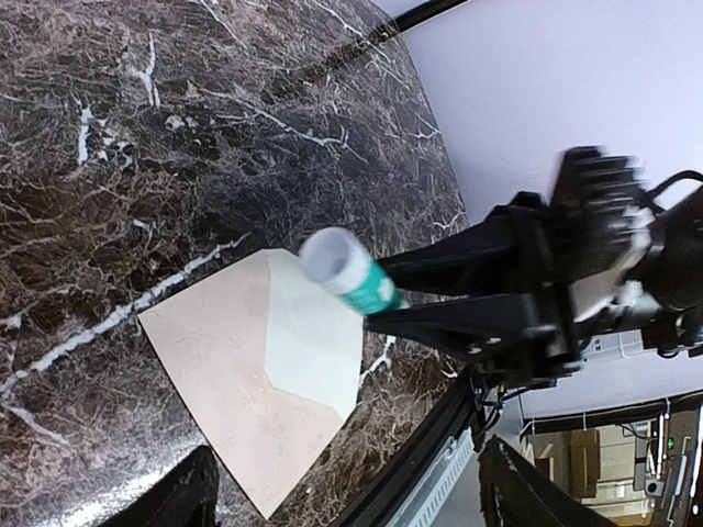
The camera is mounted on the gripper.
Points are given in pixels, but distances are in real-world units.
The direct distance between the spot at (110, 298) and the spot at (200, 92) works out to 17 cm.
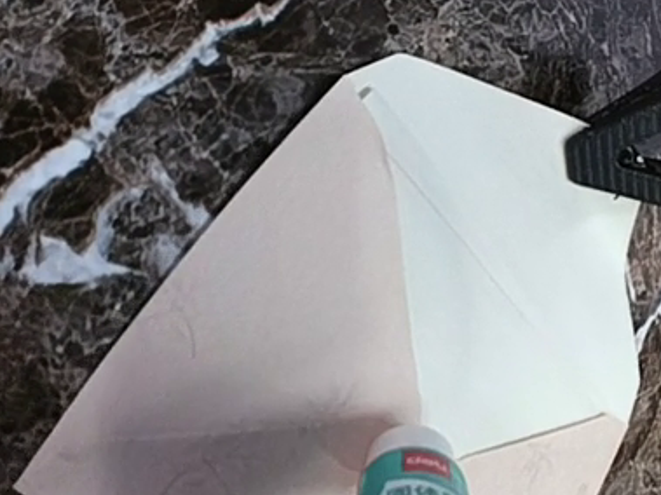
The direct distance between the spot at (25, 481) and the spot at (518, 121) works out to 15 cm.
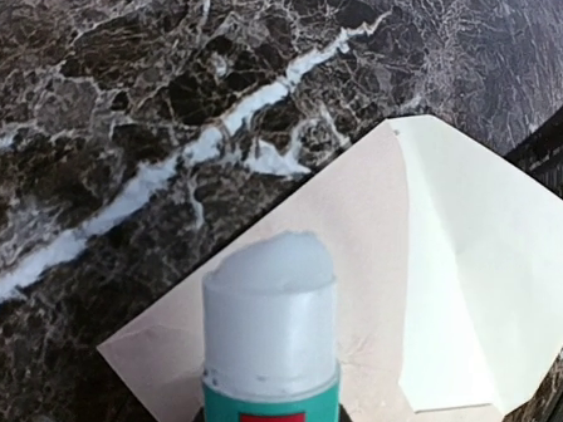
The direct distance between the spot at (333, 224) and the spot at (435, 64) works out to 9 cm.
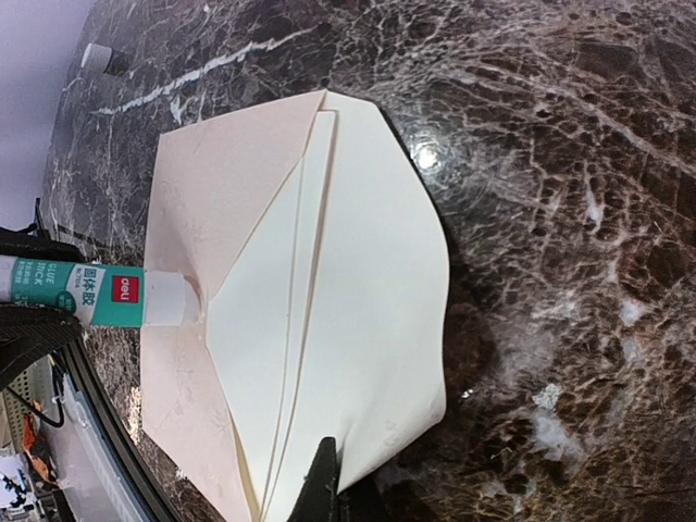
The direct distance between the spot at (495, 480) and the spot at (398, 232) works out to 6 cm.
